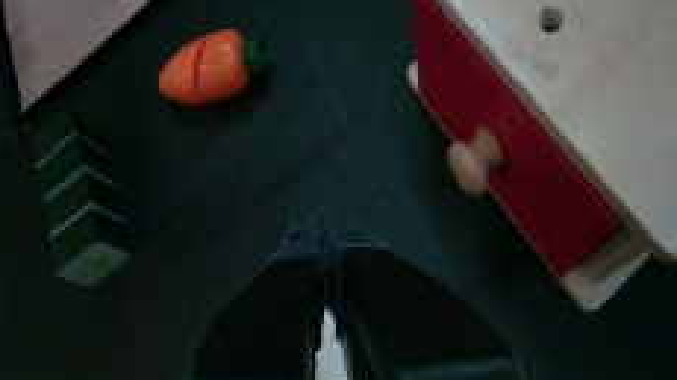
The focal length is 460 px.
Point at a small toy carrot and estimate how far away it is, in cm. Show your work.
Pixel: (219, 66)
Endpoints: (161, 85), (264, 51)
Size in pixels = sqrt((264 - 161)^2 + (85 - 51)^2) = 108 px
Physical size: about 8.0 cm
Distance from the camera = focal length * physical size / size in pixels = 460 * 8.0 / 108 = 34.1 cm
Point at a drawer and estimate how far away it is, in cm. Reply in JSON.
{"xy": [548, 195], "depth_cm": 20.4}
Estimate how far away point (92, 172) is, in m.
0.33
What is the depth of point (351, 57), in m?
0.33
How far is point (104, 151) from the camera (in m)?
0.36
